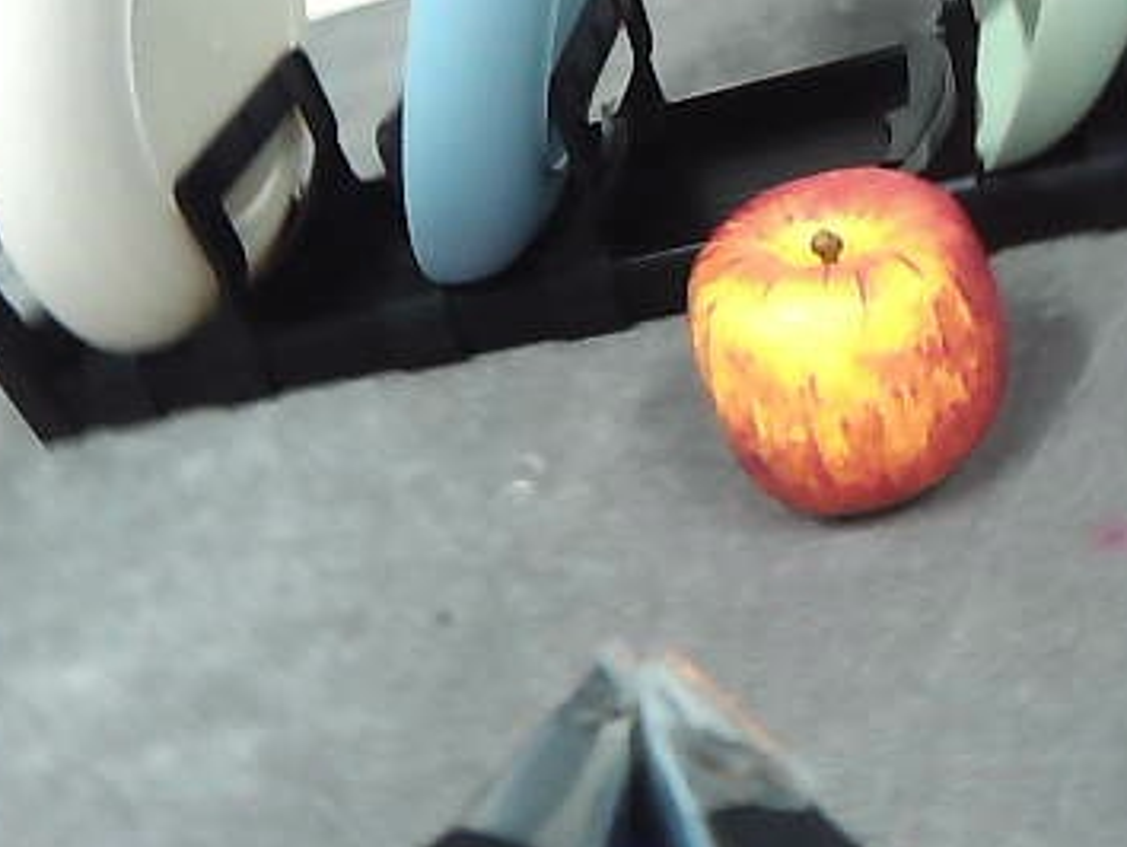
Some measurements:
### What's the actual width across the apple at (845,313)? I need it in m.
To grasp the apple at (845,313), the gripper must open about 0.064m.

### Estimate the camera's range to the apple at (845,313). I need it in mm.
The camera sees the apple at (845,313) at a depth of 291mm.

